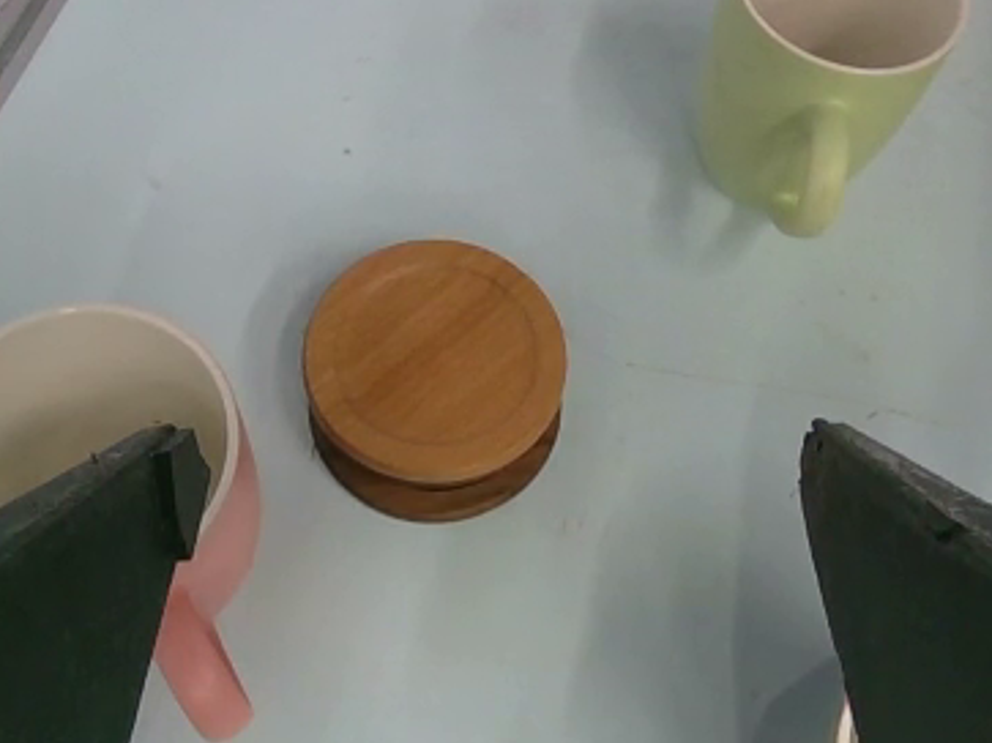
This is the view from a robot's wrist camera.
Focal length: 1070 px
Question: Which way to the yellow-green mug at (843, 6) from the tool tip, left or right?
Answer: Right

Question: What distance along the pointing axis separates the jaws from the pink mug at (61, 383)?
Answer: About 9.7 cm

Question: How far to the left or right of where the gripper is pointing is the pink mug at (61, 383)?
Answer: Left: 12.2 cm

